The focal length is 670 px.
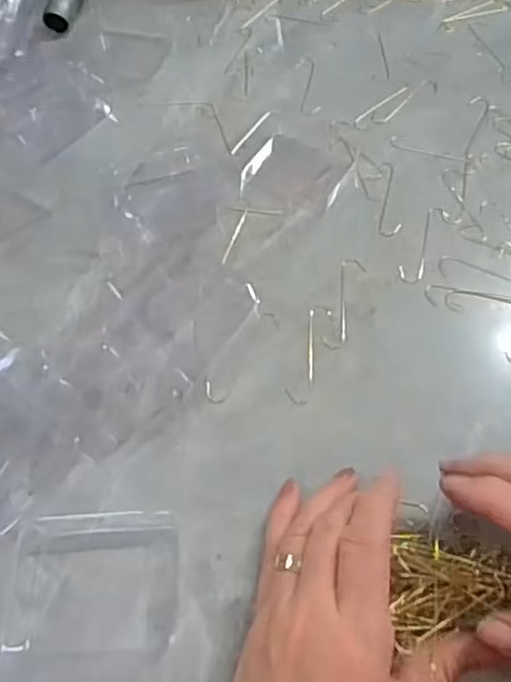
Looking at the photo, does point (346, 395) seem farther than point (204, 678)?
Yes

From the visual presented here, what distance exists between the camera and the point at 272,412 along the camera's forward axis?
379mm

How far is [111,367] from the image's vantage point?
0.401m

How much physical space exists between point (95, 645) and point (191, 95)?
0.371 metres

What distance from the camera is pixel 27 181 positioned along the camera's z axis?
477mm

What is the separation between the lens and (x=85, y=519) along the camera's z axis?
366mm

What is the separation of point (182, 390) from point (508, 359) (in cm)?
18.5

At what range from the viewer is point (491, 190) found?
432 millimetres

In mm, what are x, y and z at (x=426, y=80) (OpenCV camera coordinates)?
(134, -204, 489)

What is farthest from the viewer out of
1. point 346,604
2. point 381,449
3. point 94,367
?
point 94,367

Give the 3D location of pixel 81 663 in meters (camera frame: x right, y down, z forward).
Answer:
(-0.078, 0.141, 0.337)

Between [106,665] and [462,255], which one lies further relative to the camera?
[462,255]

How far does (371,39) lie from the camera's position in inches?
20.24

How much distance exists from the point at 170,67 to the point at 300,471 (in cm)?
34.6

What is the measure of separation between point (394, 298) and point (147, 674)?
0.752ft

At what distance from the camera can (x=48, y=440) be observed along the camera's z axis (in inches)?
15.15

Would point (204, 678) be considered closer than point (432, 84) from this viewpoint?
Yes

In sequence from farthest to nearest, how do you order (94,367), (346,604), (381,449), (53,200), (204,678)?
(53,200) → (94,367) → (381,449) → (204,678) → (346,604)

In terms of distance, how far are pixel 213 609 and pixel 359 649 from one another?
0.088m

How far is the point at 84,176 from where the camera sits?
470 millimetres

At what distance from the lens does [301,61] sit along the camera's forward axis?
0.511m

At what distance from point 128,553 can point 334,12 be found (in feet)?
1.450

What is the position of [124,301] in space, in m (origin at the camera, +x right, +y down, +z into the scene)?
(-0.081, -0.028, 0.423)
